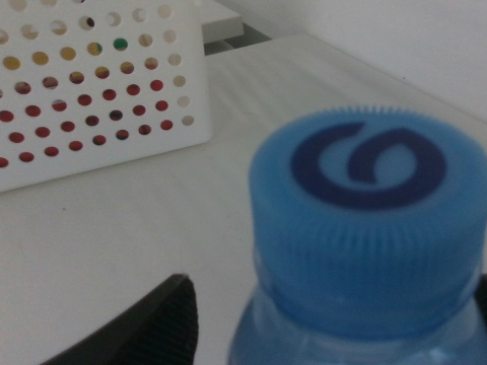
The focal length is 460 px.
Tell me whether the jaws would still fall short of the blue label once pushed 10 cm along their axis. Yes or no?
Yes.
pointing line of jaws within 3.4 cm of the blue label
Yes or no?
No.
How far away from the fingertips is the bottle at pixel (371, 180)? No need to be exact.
Roughly 21 cm.
